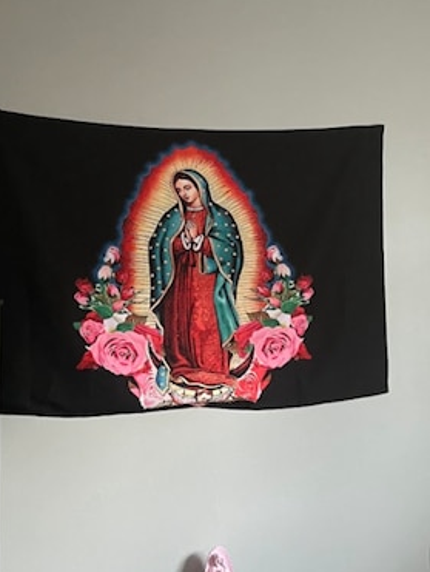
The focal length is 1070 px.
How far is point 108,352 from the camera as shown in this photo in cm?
348

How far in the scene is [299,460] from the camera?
12.3 feet

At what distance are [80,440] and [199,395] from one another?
1.41 feet

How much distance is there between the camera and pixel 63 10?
3470 mm

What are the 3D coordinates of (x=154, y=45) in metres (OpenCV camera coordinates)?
(-0.20, -0.81, 3.59)

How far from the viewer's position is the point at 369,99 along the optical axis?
3880 mm

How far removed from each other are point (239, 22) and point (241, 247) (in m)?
0.78

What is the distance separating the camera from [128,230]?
3.51 meters

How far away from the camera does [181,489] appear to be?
11.8ft

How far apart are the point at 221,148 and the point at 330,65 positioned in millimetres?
538

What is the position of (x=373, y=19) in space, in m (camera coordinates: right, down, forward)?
(0.57, -0.97, 3.90)

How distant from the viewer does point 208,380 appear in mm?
3616

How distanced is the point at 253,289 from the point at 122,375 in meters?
0.55

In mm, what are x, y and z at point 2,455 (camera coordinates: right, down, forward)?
(-677, 539, 3378)

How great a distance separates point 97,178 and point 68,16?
540 mm

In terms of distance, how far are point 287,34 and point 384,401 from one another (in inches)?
53.2

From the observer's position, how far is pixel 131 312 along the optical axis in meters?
3.51

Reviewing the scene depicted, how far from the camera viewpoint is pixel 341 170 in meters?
3.80
